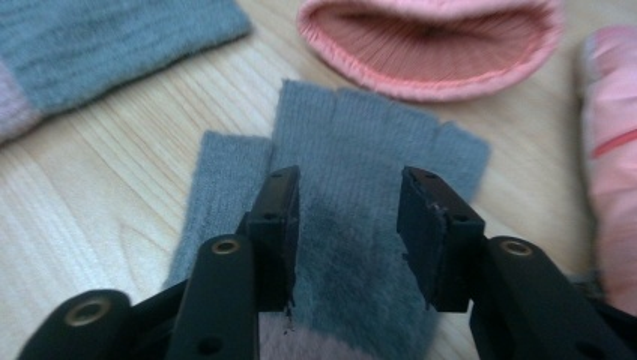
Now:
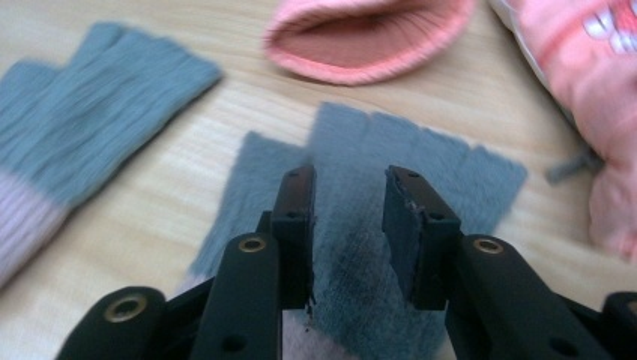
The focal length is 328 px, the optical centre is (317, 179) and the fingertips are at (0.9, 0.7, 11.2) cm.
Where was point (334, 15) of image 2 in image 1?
[381, 10]
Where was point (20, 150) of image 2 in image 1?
[22, 36]
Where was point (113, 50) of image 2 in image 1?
out of view
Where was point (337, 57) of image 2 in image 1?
[372, 58]
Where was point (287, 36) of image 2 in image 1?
[326, 15]
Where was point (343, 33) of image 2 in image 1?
[388, 35]
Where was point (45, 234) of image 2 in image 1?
[14, 129]
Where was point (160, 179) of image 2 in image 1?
[144, 116]
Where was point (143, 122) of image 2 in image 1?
[150, 52]
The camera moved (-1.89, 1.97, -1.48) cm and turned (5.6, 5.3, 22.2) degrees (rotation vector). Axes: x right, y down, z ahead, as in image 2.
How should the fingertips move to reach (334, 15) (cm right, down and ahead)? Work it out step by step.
In image 1: (381, 10)
Lens distortion: small
Without the rotation = (381, 10) rotated by (-5.6, -5.3, -22.2) degrees = (290, 44)
Disparity in x = 290 - 334 = -44 px
Pixels from centre = 290 - 317 = -27 px
Depth = (focal length × move right - pixels from centre × move ahead) / disparity = (328 × (-1.89) - (-27) × (-1.48)) / (-44) = (-619.92 - 39.96) / (-44) = -659.88 / (-44) = 15.0 cm
Right of the camera = (x - centre x) × depth / focal length = (334 - 317) × 15.0 / 328 = 0.8 cm
Down from the camera = (y - centre y) × depth / focal length = (15 - 179) × 15.0 / 328 = -7.5 cm
Offset = (right, down, depth) - fingertips = (0.8, -7.5, 15.0) - (0.9, 0.7, 11.2) = (-0.1, -8.2, 3.8) cm
Is that point where the fingertips would close? no
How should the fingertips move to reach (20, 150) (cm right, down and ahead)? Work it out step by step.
In image 1: (22, 36)
Lens distortion: small
Without the rotation = (22, 36) rotated by (-5.6, -5.3, -22.2) degrees = (-60, 195)
Disparity in x = -60 - 20 = -80 px
Pixels from centre = -60 - 317 = -377 px
Depth = (focal length × move right - pixels from centre × move ahead) / disparity = (328 × (-1.89) - (-377) × (-1.48)) / (-80) = (-619.92 - 557.96) / (-80) = -1177.88 / (-80) = 14.7 cm
Right of the camera ≈ -13.5 cm
Down from the camera ≈ -1.3 cm
Offset = (right, down, depth) - fingertips = (-13.5, -1.3, 14.7) - (0.9, 0.7, 11.2) = (-14.4, -2.0, 3.5) cm
Is that point where the fingertips would close? no
